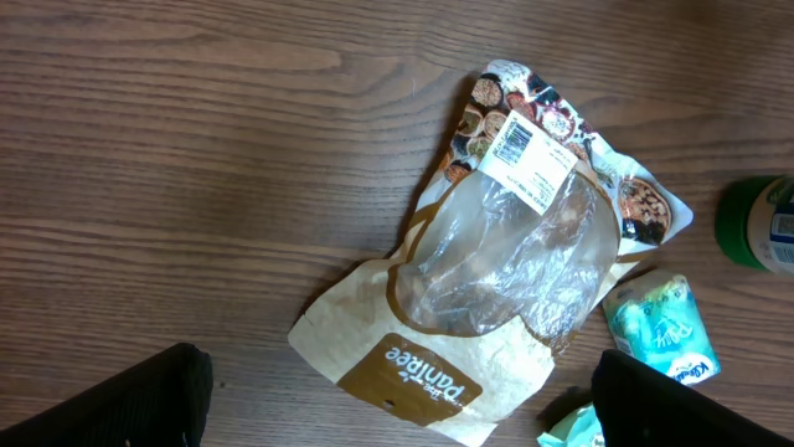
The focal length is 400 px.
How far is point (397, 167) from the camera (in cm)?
26.1
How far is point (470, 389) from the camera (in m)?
0.235
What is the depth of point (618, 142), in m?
0.275
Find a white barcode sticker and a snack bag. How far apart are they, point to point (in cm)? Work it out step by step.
White barcode sticker: pixel (527, 162), depth ~ 22.1 cm
Snack bag: pixel (437, 333), depth ~ 22.4 cm
Difference in the image plane ~ 10.7 cm
Depth difference = 22.4 - 22.1 = 0.3 cm
Straight-line distance = sqrt(difference in the image plane**2 + depth difference**2) = sqrt(10.7**2 + 0.3**2) = 10.7 cm
